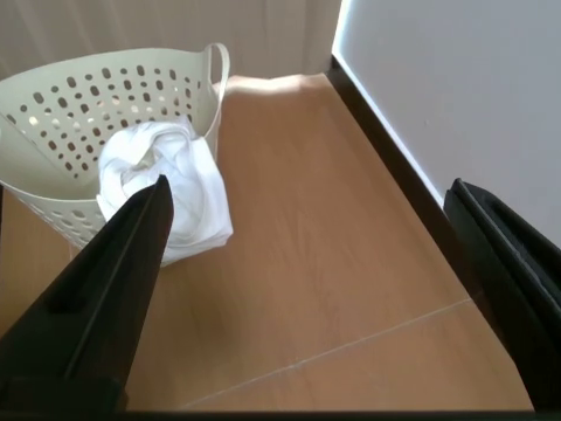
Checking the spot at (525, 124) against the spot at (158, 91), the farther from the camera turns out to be the spot at (158, 91).
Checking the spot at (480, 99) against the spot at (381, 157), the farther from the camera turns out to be the spot at (381, 157).
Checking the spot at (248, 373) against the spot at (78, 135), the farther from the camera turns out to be the spot at (78, 135).
